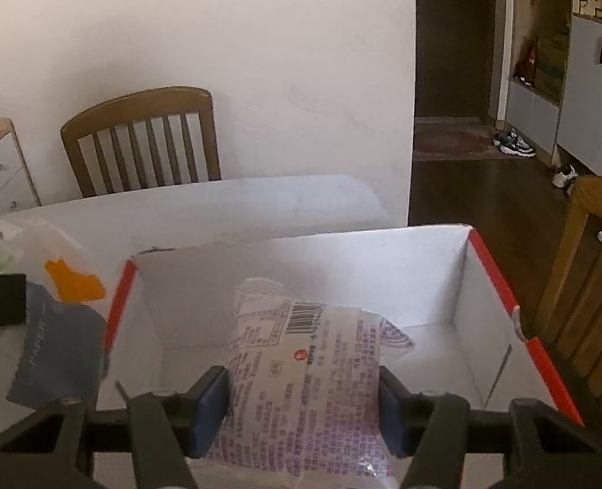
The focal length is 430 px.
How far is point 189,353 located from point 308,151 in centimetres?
104.2

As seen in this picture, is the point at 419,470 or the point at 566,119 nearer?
the point at 419,470

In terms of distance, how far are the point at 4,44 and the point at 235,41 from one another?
743 mm

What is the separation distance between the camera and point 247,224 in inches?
21.85

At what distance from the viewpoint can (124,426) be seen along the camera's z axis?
0.08 meters

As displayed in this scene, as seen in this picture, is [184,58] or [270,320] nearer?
[270,320]

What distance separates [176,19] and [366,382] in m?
1.21

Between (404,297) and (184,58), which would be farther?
(184,58)

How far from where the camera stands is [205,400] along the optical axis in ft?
0.33

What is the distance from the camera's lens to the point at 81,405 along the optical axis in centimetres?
8.1

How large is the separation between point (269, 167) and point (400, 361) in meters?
1.07

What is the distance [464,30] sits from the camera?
8.349 feet

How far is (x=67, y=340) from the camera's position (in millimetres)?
137

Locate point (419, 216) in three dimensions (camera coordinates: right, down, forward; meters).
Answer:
(0.557, -0.139, 1.970)

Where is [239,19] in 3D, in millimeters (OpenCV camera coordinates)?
(-172, -635, 1076)

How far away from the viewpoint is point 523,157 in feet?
8.09

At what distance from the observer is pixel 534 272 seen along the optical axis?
158.7 cm
